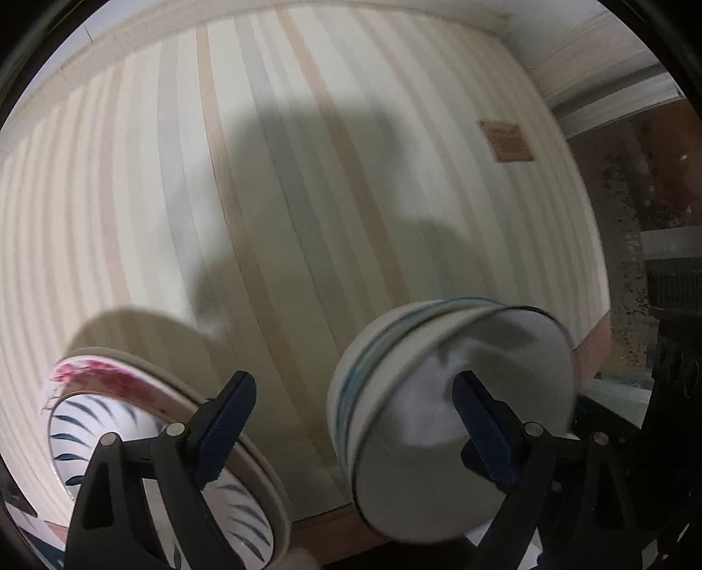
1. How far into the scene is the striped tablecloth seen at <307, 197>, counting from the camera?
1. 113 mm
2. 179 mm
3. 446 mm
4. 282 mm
2.
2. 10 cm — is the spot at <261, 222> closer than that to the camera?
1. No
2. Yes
1.
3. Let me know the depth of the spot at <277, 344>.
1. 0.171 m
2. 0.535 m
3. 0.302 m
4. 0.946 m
1.
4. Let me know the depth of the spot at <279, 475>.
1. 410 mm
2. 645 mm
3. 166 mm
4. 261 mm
3.
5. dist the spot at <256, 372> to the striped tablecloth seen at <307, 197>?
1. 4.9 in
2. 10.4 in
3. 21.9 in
1.
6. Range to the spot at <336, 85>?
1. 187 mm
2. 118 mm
1.
